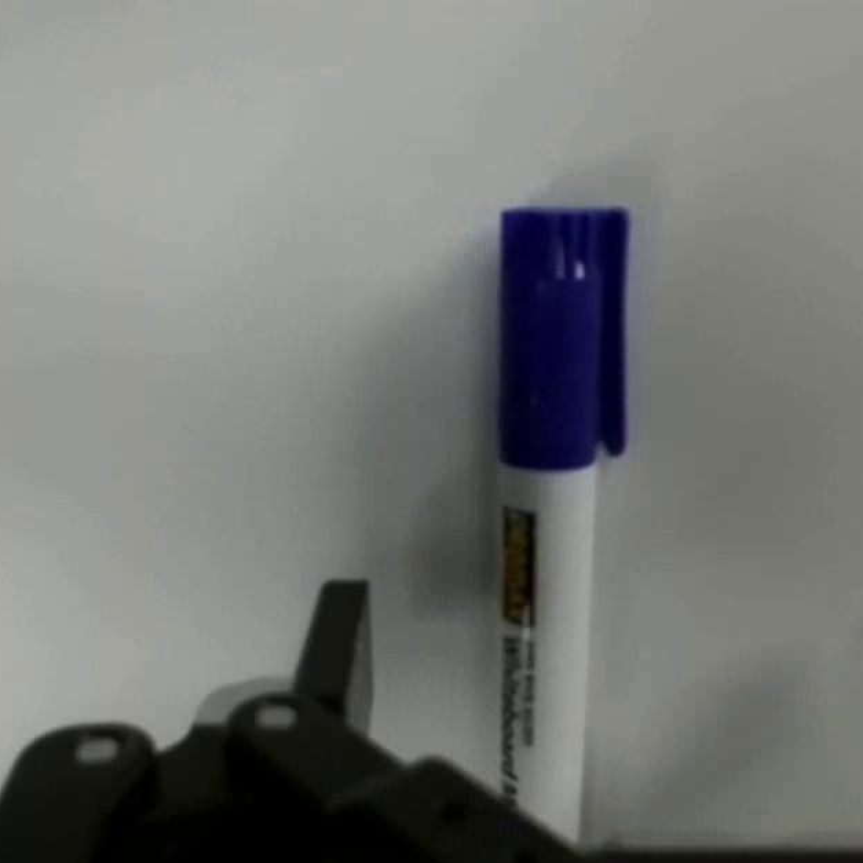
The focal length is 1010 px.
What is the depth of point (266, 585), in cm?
17.6
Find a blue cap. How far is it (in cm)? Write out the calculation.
Location: (566, 245)
Endpoints: (561, 470), (565, 210)
Span in pixels = √((565 - 561)² + (470 - 210)²) = 260 px
Real span ≈ 3.8 cm
Depth = focal length × real span / span in pixels = 1010 × 3.8 / 260 = 14.8 cm
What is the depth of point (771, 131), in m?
0.147
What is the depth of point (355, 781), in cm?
10.2
